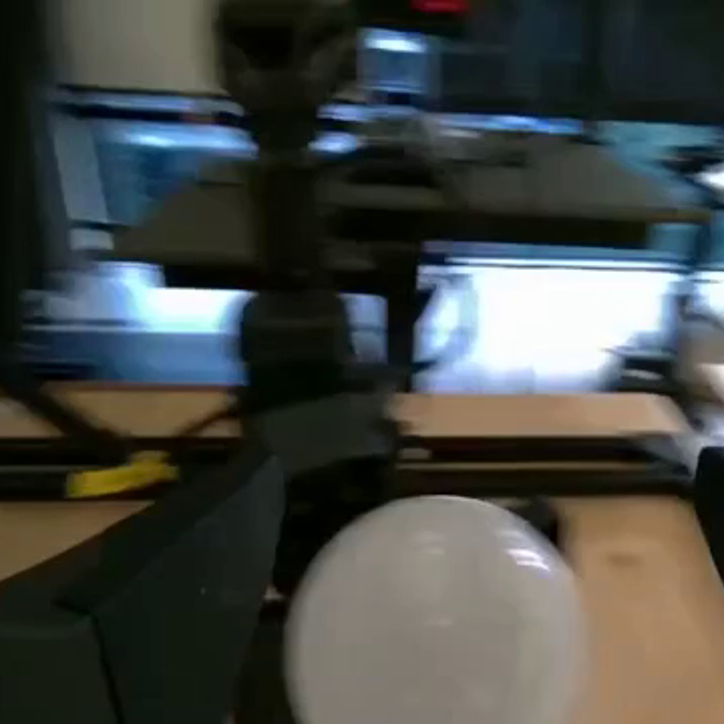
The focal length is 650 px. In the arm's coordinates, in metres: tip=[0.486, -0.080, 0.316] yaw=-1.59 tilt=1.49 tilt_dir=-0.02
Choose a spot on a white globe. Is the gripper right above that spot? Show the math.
White globe: pixel (435, 634)
Where the gripper would land: (481, 582)
Offset right in the picture: about -0.008 m
Offset up in the picture: about -0.007 m
Picture right, in the arm's axes = (cos(yaw), sin(yaw)) = (cos(-1.59), sin(-1.59)) = (-0.019, -1.000)
Picture up, in the arm's axes = (-sin(yaw), cos(yaw)) = (1.000, -0.019)
Move = offset right * picture right + offset up * picture up = -0.008 * (-0.019, -1.000) + (-0.007) * (1.000, -0.019) = (-0.007, 0.008) m
New position = tip + move = (0.486, -0.080) + (-0.007, 0.008) = (0.479, -0.072) m
Length of the move = sqrt((-0.007)^2 + 0.008^2) = 0.011 m
Lined up (within 0.02 m)? 0.011 < 0.02, so yes
